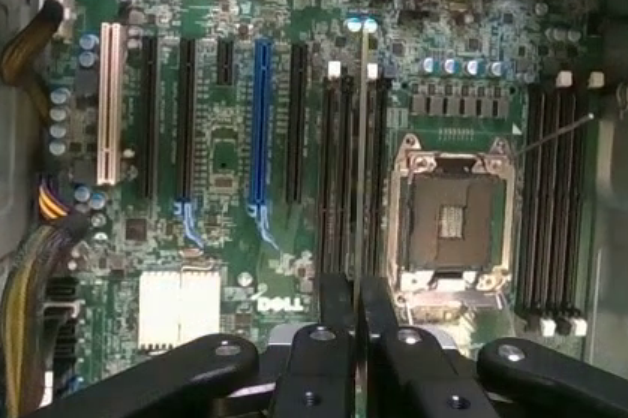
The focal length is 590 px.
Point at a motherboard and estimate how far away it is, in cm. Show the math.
Location: (264, 129)
Opposite edges: (50, 170), (522, 159)
Size in the image = √((522 - 50)² + (170 - 159)²) = 472 px
Physical size ≈ 27.5 cm
Distance = focal length · physical size / size in the image = 590 · 27.5 / 472 = 34.4 cm
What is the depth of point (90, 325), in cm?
33.2
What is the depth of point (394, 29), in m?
0.343
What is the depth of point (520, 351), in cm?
10.4
